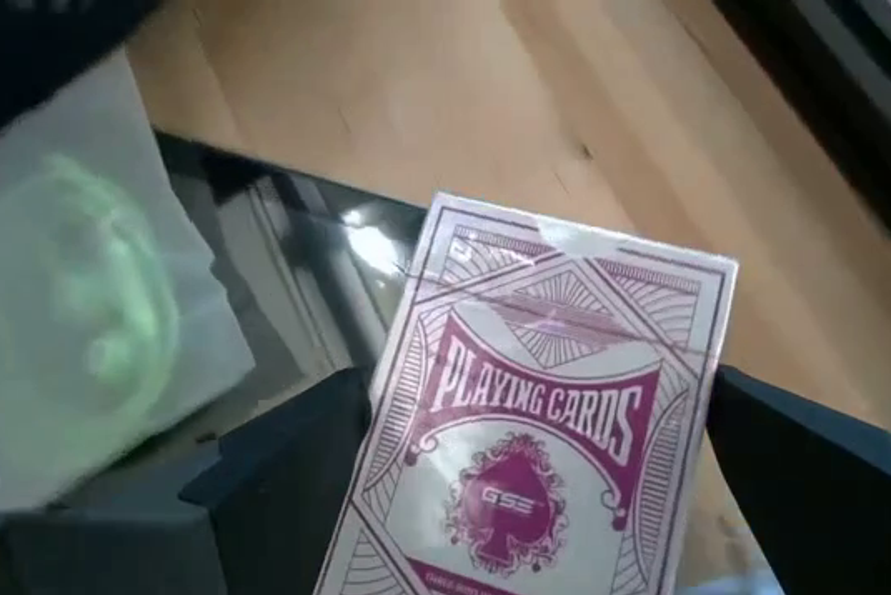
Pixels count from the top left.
- What distance is the playing cards near (533, 409) from the camera at? No need to be exact. Answer in a sentence.
- The picture puts the playing cards near (533, 409) at a depth of 10cm.
